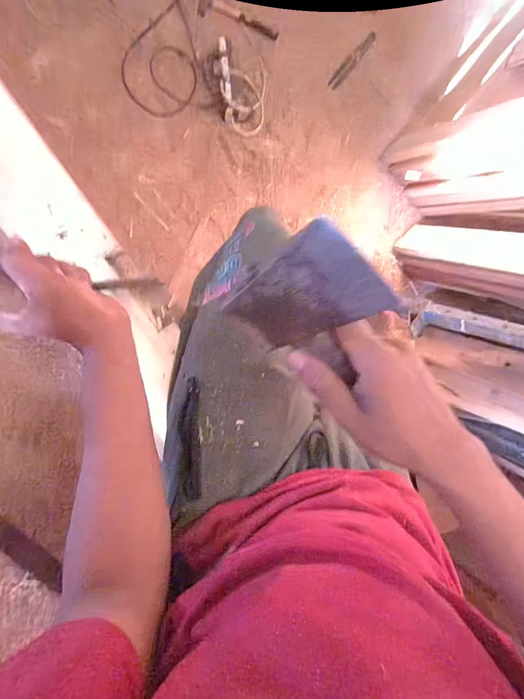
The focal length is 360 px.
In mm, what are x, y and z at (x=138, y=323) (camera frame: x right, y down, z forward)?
(-166, -34, 481)

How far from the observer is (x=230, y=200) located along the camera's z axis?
122.4 cm

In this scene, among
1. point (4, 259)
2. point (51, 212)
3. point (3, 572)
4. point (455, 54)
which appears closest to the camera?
point (4, 259)

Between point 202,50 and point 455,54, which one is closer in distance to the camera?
point 202,50

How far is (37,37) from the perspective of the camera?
118.3 cm

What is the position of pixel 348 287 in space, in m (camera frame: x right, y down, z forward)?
(0.048, -0.034, 0.198)

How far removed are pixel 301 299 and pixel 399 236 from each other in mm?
1245

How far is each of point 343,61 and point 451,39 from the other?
0.56 m

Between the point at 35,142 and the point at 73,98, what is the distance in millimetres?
995

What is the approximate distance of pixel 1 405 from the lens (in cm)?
67.6

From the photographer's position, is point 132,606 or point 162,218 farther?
point 162,218

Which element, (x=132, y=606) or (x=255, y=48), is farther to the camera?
(x=255, y=48)

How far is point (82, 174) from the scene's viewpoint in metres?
1.16

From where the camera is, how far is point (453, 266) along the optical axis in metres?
1.20

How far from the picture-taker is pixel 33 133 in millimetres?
463

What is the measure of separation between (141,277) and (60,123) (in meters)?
1.05

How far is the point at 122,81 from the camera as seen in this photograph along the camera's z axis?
1.22 metres

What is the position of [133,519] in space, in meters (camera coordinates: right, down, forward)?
(-0.118, 0.157, 0.328)

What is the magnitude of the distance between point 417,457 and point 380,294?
119mm

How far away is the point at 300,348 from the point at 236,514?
201mm

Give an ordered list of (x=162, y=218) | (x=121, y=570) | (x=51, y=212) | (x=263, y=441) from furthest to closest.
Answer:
(x=162, y=218) → (x=51, y=212) → (x=263, y=441) → (x=121, y=570)

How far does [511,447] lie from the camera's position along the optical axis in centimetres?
98.5

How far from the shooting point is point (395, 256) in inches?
50.96
